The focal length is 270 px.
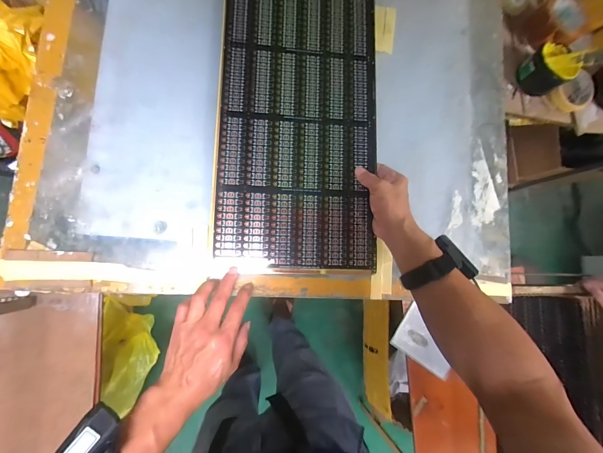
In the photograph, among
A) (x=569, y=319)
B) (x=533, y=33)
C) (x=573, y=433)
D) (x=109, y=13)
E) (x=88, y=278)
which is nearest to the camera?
(x=573, y=433)

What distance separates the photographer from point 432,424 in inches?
34.46

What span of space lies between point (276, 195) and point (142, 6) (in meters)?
0.38

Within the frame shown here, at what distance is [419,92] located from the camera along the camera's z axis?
519mm

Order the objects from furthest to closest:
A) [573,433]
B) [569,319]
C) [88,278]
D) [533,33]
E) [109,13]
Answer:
[569,319]
[533,33]
[109,13]
[88,278]
[573,433]

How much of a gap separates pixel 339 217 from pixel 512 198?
64.80 inches

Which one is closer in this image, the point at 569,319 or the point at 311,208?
the point at 311,208

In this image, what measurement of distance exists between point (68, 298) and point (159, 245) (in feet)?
1.52

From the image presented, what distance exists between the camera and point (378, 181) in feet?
1.30

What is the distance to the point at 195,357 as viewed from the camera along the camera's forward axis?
33.1 cm

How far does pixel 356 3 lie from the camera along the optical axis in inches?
18.99

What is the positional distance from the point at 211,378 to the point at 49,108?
1.408ft

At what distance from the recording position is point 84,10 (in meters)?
0.41

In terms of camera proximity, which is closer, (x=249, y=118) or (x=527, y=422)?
(x=527, y=422)

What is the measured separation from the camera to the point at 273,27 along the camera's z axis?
1.497 feet

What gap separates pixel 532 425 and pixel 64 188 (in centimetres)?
61.3

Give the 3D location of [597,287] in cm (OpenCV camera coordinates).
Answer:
(75.1, 15.4, 69.4)

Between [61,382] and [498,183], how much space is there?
1061 mm

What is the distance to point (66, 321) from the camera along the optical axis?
661mm

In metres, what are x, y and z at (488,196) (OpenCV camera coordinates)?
(0.351, -0.056, 0.514)

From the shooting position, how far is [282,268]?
1.368 ft

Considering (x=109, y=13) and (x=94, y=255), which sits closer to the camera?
(x=94, y=255)

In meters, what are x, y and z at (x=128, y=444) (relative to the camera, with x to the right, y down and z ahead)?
(-0.178, 0.224, 0.281)
